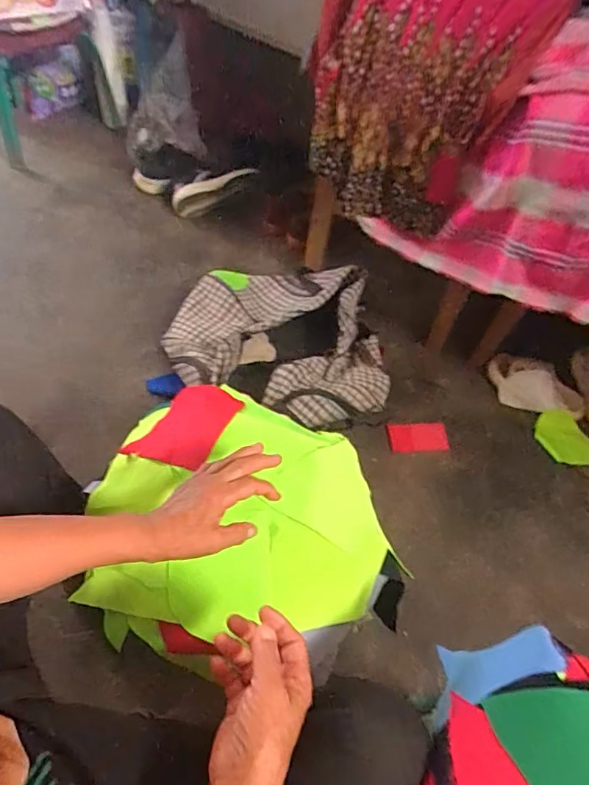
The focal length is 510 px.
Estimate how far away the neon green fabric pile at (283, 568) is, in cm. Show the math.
Opposite edges: (73, 592), (404, 592)
Physical size ≈ 39.6 cm
Apparent size = 404 - 73 = 331 px
Depth = focal length × physical size / apparent size = 510 × 39.6 / 331 = 61.0 cm
